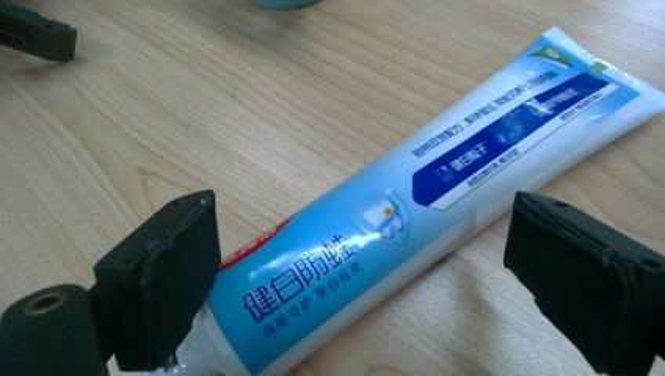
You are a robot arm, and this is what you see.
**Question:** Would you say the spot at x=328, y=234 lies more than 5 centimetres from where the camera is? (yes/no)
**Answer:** yes

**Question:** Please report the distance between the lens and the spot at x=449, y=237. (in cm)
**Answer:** around 11 centimetres

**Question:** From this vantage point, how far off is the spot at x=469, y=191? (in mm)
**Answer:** around 106 millimetres

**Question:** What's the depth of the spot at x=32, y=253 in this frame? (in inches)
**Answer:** around 6 inches

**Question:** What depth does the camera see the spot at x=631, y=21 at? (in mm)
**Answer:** around 169 millimetres

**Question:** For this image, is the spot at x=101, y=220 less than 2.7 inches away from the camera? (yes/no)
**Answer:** no

